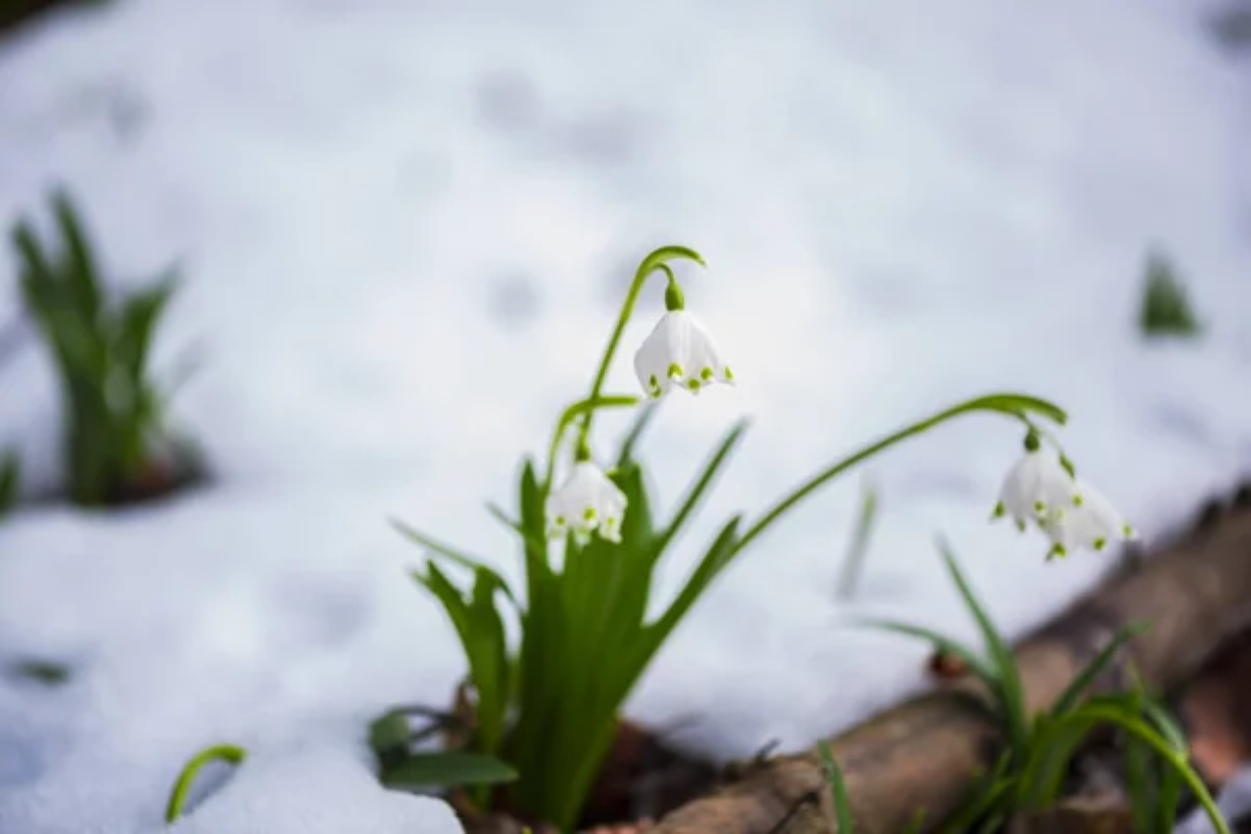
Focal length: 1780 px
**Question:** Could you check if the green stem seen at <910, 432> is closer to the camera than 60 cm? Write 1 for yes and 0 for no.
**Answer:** 1

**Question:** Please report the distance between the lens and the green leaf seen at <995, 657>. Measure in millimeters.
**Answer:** 470 mm

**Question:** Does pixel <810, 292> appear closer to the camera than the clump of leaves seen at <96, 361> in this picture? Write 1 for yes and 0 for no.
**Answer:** 0

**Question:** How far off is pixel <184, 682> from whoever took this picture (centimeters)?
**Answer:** 52.8 cm

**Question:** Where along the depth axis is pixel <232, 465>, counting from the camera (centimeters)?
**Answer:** 71.1 cm

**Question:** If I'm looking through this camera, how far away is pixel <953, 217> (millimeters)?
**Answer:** 944 mm

